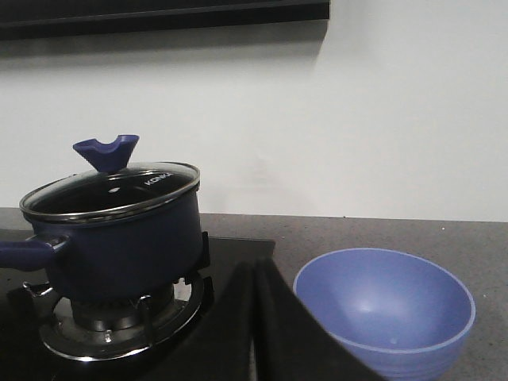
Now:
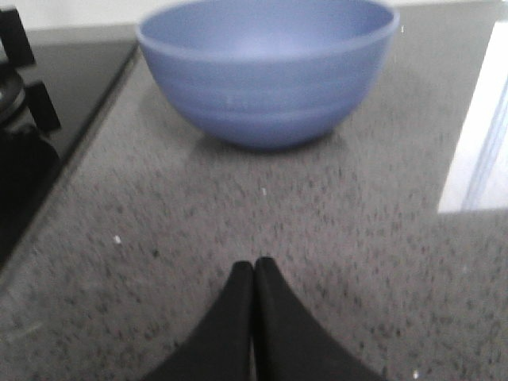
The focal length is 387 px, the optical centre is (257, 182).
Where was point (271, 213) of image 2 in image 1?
out of view
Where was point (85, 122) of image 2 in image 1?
hidden
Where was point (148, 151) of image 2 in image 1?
hidden
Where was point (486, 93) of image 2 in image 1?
out of view
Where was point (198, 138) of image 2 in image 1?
hidden
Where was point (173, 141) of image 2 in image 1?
hidden
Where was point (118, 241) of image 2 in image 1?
out of view
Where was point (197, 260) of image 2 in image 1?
out of view
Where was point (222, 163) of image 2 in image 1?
out of view
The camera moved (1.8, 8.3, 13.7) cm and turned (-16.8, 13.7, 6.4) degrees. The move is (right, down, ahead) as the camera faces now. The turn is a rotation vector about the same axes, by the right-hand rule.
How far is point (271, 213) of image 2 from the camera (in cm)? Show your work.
Same point in image 1: out of view, so can't triangulate
Depth by eye ≈ 19.6 cm
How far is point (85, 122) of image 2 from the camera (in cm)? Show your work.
Same point in image 1: hidden, so can't triangulate
Depth by eye ≈ 27.6 cm
